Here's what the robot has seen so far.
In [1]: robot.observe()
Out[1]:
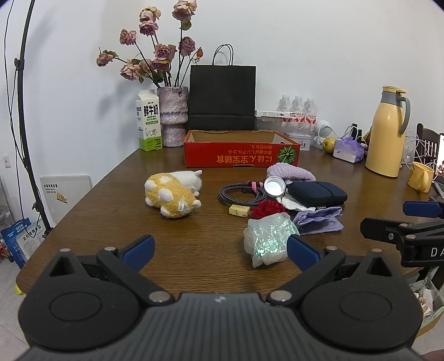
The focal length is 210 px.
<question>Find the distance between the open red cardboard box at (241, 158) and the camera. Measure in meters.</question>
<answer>0.565 m</answer>
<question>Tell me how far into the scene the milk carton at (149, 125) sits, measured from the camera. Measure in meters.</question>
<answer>0.718 m</answer>
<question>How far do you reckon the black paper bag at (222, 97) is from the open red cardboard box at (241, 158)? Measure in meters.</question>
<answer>0.319 m</answer>
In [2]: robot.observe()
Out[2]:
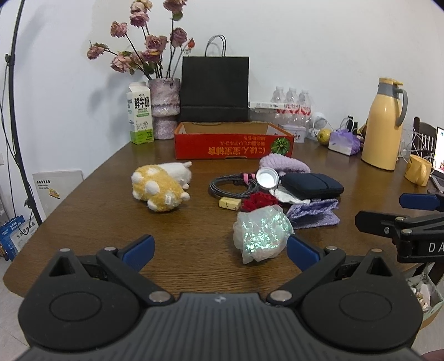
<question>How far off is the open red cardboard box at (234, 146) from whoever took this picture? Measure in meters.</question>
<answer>0.541 m</answer>
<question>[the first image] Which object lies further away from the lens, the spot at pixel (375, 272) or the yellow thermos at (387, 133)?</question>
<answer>The yellow thermos at (387, 133)</answer>
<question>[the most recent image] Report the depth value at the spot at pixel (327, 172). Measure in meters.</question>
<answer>0.500 m</answer>
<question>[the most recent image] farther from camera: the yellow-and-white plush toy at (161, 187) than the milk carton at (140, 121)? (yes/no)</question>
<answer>No</answer>
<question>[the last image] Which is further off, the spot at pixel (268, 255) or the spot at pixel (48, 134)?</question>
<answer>The spot at pixel (48, 134)</answer>
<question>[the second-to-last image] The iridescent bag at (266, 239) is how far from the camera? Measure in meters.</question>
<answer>0.215 m</answer>
